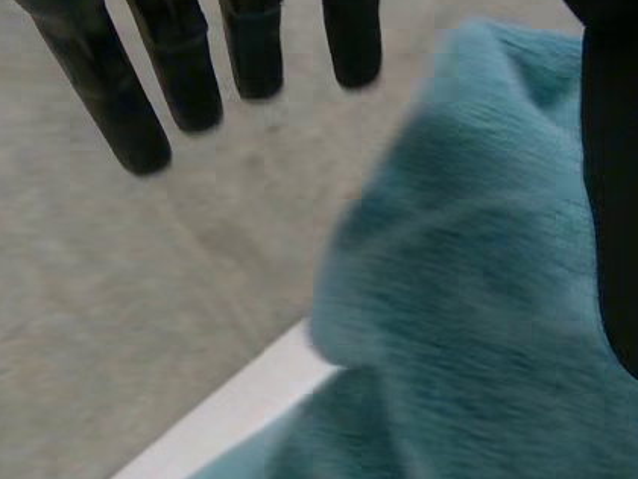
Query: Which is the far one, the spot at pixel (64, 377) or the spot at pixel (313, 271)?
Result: spot at pixel (313, 271)
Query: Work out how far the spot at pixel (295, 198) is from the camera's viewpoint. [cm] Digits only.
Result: 60.0
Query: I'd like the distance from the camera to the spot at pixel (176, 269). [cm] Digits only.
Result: 54.6
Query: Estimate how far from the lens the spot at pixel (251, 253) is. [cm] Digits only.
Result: 57.5
